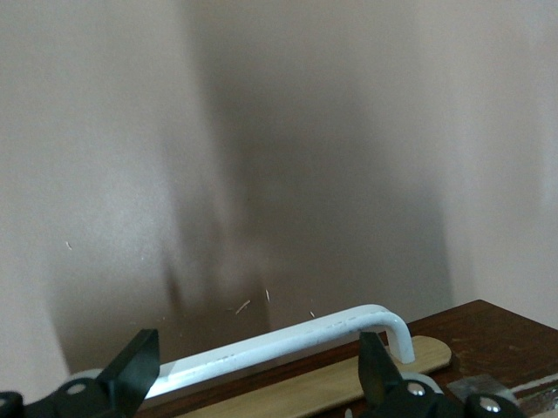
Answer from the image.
Distance of the surface at (342, 214) from the lens?
Answer: Looks like 311 millimeters.
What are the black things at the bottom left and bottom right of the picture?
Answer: The gripper's fingers
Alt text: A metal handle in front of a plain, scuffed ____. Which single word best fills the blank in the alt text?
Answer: Wall
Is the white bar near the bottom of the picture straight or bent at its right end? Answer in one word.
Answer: Bent
Verify: the handle at (288, 340) has smaller depth from the camera than the surface at (151, 292). (Y/N)
Answer: Y
